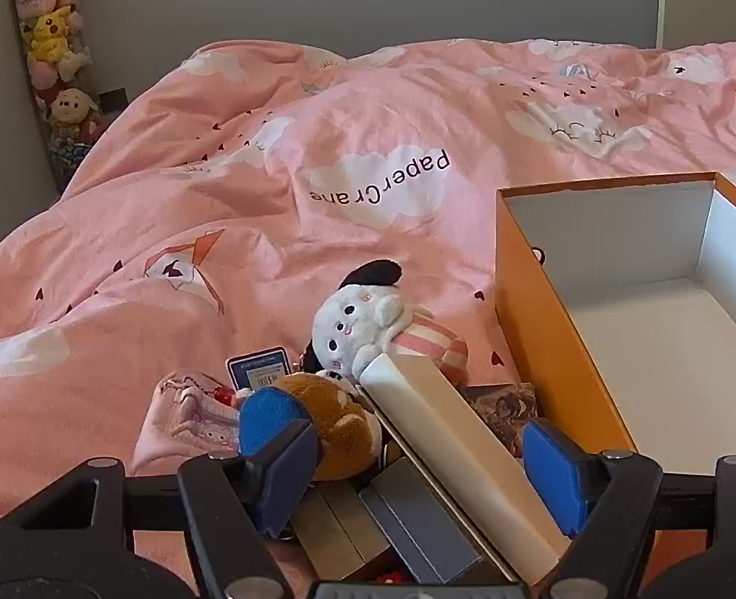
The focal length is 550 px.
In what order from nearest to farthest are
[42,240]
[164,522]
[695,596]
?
[695,596], [164,522], [42,240]

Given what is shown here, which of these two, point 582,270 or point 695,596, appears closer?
point 695,596

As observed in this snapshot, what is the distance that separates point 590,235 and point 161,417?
373 mm

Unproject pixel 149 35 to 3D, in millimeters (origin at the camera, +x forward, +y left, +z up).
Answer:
(1928, 901, 1052)

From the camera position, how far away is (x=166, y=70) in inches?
79.63

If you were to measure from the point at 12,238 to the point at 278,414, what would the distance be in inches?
19.70

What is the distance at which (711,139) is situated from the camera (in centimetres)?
75.9

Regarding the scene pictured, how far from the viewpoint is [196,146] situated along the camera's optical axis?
33.52 inches

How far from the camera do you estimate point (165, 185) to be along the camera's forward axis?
2.004 feet

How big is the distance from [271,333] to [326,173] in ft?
0.855

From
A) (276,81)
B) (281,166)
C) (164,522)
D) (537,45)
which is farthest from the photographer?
(537,45)

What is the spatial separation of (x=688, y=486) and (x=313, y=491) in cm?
24.7

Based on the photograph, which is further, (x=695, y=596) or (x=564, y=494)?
(x=564, y=494)

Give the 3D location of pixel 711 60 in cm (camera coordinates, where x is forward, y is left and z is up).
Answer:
(103.0, -79.4, 56.9)

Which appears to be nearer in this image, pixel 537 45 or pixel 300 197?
pixel 300 197

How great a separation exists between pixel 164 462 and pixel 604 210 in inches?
15.47

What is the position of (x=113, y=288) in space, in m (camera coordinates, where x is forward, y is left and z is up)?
(0.465, 0.231, 0.010)

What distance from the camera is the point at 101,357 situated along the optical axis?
0.352 meters

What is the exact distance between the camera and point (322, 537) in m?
0.282

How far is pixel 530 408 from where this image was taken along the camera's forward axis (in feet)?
1.195

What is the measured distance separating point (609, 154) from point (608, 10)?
173.3 cm

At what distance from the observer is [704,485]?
0.084m

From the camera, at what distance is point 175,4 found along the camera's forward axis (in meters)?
1.873
